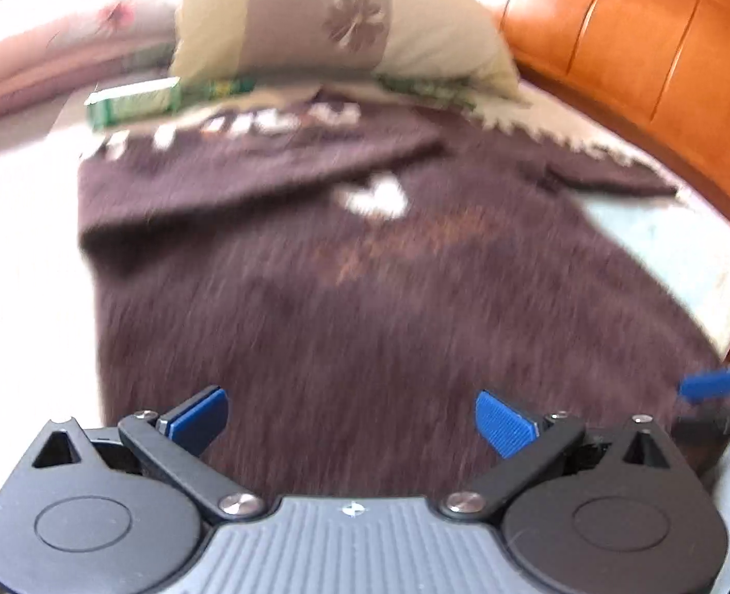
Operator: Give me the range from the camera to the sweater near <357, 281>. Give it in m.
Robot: 0.240 metres, roughly.
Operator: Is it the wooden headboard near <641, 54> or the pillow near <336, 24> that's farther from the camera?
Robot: The farther one is the wooden headboard.
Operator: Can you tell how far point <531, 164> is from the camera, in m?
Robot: Point <531, 164> sits about 0.377 metres away.
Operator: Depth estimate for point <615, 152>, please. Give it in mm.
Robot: 537 millimetres from the camera.
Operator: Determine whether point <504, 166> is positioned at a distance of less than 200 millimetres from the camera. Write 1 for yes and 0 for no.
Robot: 0
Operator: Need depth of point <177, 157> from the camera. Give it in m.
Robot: The camera is 0.300 metres from point <177, 157>.
